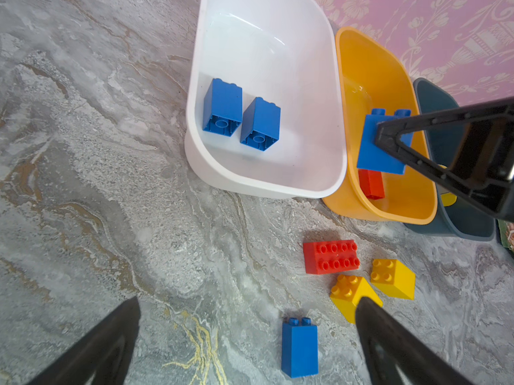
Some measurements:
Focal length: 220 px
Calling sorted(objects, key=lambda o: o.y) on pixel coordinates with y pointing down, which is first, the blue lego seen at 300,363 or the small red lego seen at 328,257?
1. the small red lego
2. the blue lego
1. the small red lego

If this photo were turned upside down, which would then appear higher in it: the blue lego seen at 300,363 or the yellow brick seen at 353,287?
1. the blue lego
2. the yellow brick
1. the blue lego

